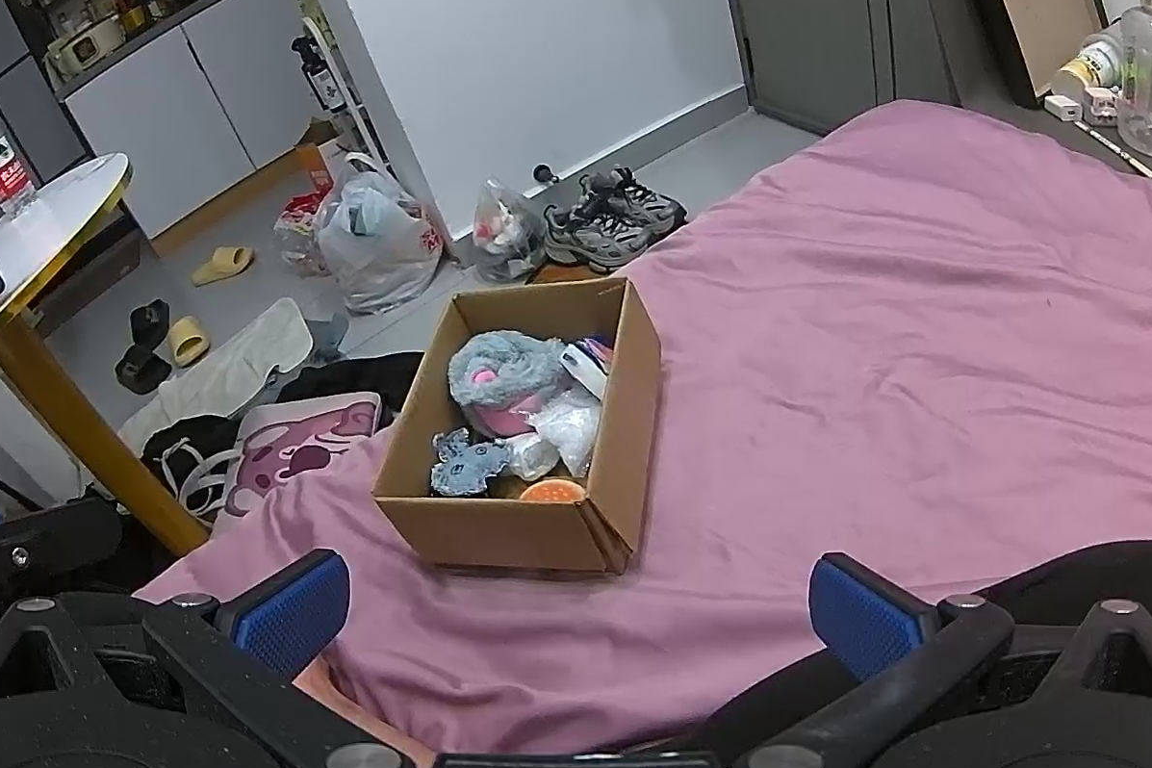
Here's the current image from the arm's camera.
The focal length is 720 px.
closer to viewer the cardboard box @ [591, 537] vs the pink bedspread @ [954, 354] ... The cardboard box
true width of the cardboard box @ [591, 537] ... 0.17 meters
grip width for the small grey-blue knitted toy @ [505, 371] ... 0.08 meters
